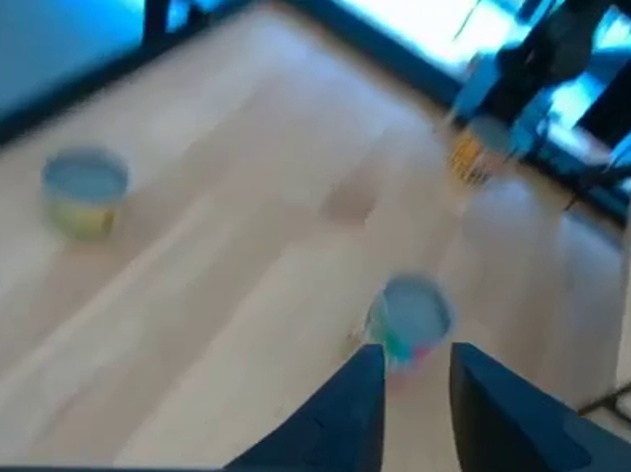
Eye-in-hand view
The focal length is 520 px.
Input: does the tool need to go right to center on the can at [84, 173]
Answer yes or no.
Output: No
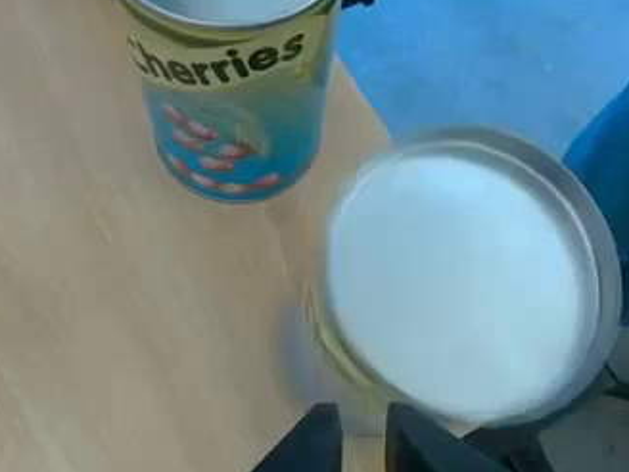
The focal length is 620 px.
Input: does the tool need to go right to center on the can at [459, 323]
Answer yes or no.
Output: Yes
